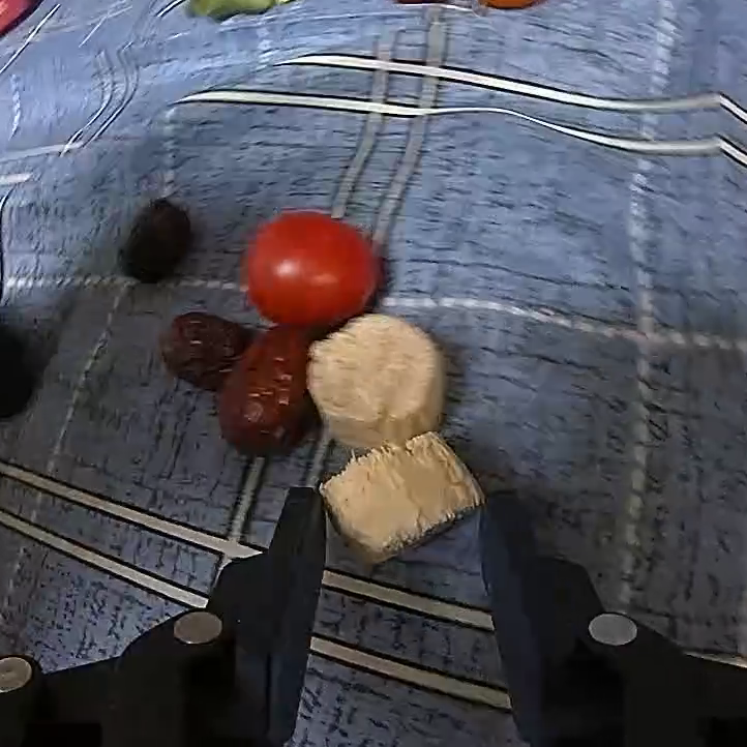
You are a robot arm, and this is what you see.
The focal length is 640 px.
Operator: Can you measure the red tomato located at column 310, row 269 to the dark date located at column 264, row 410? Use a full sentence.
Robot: Measured in 3D, the distance from the red tomato located at column 310, row 269 to the dark date located at column 264, row 410 is 0.034 m.
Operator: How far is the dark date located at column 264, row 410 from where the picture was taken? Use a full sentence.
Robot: The estimated depth of the dark date located at column 264, row 410 from the camera is 0.139 m.
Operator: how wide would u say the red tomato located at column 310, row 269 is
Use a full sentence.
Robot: The width of the red tomato located at column 310, row 269 is 0.033 m.
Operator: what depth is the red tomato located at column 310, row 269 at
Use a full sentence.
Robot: Seen from the camera, the red tomato located at column 310, row 269 lies at a depth of 0.147 m.
